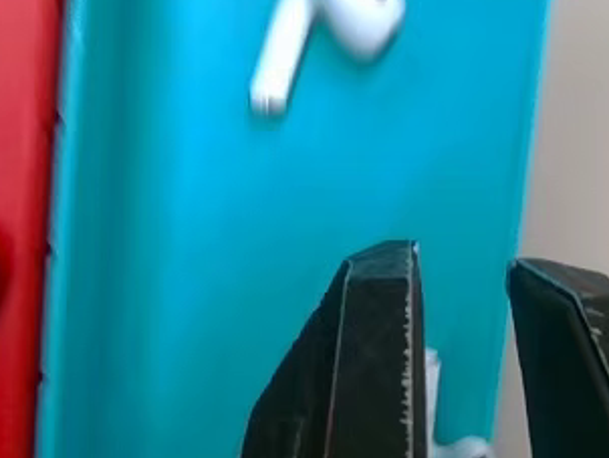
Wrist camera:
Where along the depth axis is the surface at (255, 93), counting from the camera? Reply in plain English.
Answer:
Its depth is about 13.6 cm.
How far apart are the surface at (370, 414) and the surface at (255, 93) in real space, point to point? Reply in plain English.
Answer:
They're about 8.3 cm apart.
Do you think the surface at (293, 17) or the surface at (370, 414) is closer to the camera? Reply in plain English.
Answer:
The surface at (370, 414), I think.
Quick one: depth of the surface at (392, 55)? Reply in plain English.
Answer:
Its depth is about 14.1 cm.
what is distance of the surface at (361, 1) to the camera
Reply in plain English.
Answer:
About 13.3 cm.
